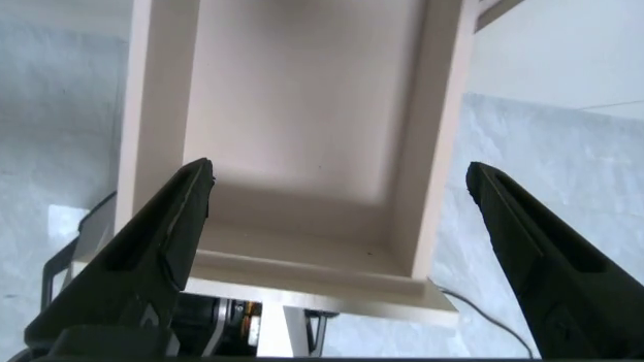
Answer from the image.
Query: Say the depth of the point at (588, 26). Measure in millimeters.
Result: 398 millimeters
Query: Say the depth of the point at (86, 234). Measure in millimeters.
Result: 625 millimeters
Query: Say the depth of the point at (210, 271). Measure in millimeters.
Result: 337 millimeters
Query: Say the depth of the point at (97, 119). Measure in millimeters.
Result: 835 millimeters
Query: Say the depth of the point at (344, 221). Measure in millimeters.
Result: 503 millimeters
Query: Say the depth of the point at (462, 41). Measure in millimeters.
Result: 358 millimeters
